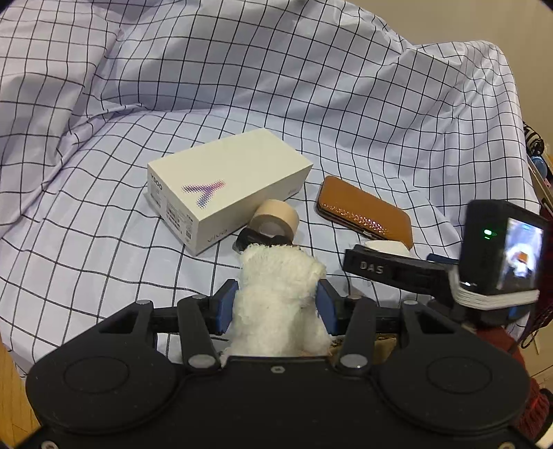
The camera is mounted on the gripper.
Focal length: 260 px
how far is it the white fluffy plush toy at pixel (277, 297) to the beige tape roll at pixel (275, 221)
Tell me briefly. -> Somewhere around 4.9 inches.
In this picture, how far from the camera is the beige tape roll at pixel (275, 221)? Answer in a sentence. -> I'd say 10.0 inches.
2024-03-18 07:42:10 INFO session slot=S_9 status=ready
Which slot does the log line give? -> S_9
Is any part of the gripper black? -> Yes, it is.
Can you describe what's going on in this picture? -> A black gripper reaches over a surface covered with a white cloth that has a dark grid pattern. A fluffy pale object is by the gripper's jaws, and a pale box, a tan roll and a flat brown item lie beyond it. Some camera-like hardware with lit purplish lights is on the right.
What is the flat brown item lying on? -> It is lying on the white cloth with the grid pattern.
